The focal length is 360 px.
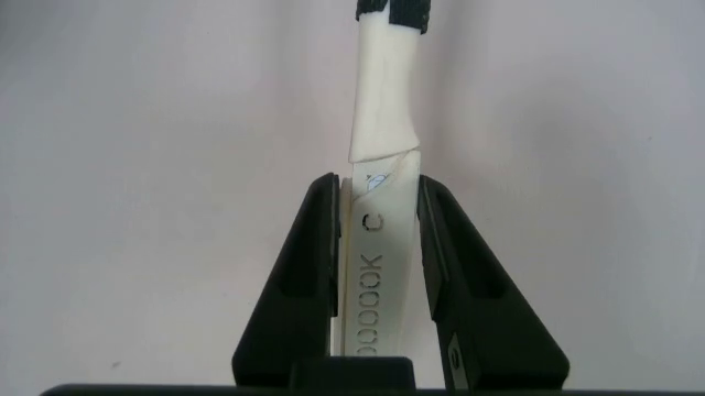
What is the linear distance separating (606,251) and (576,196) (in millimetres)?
36

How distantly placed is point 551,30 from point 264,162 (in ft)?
0.626

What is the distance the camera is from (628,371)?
0.680ft

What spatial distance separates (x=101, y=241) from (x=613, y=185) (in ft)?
1.001

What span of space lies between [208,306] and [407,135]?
164 millimetres

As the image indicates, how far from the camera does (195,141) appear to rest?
217 mm

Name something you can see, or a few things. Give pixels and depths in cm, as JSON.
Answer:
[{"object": "knife", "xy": [383, 99], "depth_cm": 10.8}]

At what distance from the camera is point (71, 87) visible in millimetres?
221

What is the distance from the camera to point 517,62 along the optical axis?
0.711ft

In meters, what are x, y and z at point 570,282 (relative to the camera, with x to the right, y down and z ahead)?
(0.127, 0.049, 0.208)

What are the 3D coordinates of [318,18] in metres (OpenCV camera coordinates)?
(-0.020, -0.111, 0.221)

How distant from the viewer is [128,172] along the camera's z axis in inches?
8.53

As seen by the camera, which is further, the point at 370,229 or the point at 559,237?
the point at 559,237

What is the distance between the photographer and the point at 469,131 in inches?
8.44

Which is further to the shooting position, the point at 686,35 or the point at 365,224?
the point at 686,35

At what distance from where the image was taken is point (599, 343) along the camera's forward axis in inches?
8.17

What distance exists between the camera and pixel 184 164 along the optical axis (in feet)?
0.710

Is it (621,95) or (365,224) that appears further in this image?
(621,95)
